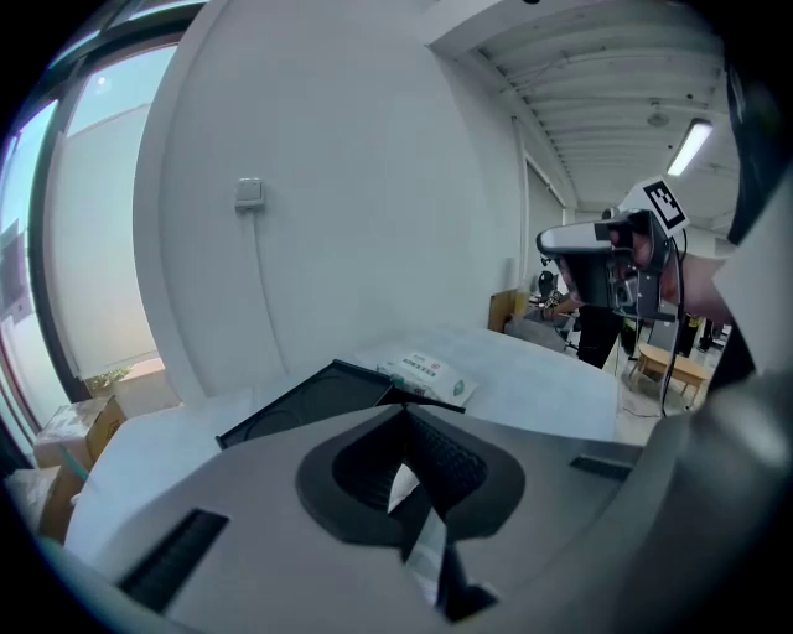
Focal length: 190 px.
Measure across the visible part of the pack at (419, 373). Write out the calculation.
True size ≈ 19.0 cm
Opposite edges: (384, 359), (471, 394)
Size in the image = sqrt((471 - 384)^2 + (394 - 359)^2) = 94 px
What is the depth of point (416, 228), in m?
0.773
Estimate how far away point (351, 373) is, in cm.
33.5
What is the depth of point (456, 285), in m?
1.015
